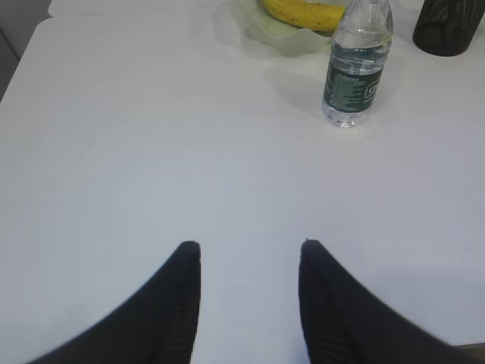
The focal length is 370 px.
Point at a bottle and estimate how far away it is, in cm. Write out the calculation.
Pixel: (361, 45)
Endpoints: (331, 54), (382, 68)
Apparent size = sqrt((382 - 331)^2 + (68 - 54)^2) = 53 px
Real size ≈ 5.7 cm
Distance = focal length * real size / apparent size = 370 * 5.7 / 53 = 39.8 cm
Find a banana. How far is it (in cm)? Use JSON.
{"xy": [317, 17], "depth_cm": 56.0}
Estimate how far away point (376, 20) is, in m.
0.373
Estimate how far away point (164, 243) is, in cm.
38.0
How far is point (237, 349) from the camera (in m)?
0.315
